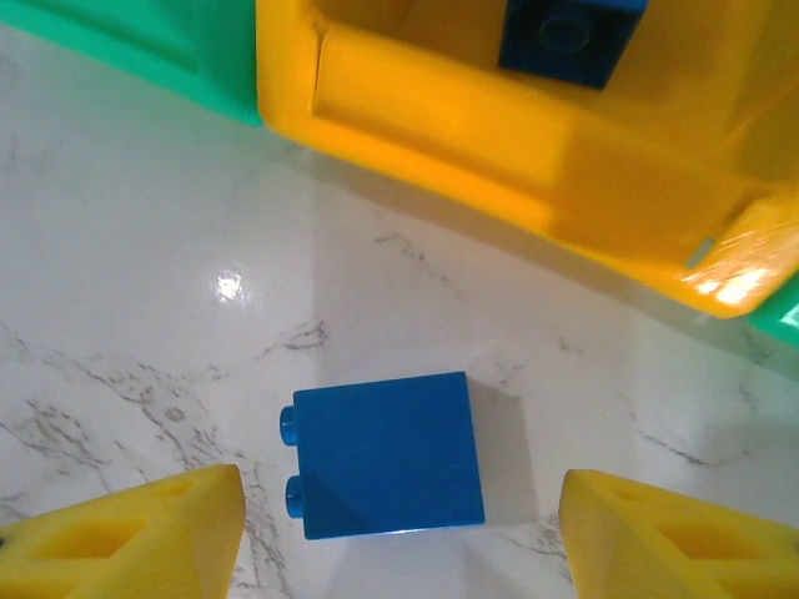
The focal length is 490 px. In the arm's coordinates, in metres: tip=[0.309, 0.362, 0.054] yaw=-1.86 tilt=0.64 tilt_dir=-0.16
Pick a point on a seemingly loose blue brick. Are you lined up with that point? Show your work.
Seemingly loose blue brick: pixel (388, 456)
Spot straight below the gripper: (407, 485)
Gap right in the image ~ -0.004 m
Gap up in the image ~ 0.005 m
Image right, in the arm's axes = (cos(yaw), sin(yaw)) = (cos(-1.86), sin(-1.86)) = (-0.285, -0.958)
Image up, in the arm's axes = (-sin(yaw), cos(yaw)) = (0.958, -0.285)
Move = gap right * image right + gap up * image up = -0.004 * (-0.285, -0.958) + 0.005 * (0.958, -0.285) = (0.006, 0.002) m
Goal = tip + move = (0.309, 0.362) + (0.006, 0.002) = (0.315, 0.364) m
Length of the move = sqrt(0.006**2 + 0.002**2) = 0.006 m
Lined up (within 0.02 m)? 0.006 < 0.02, so yes
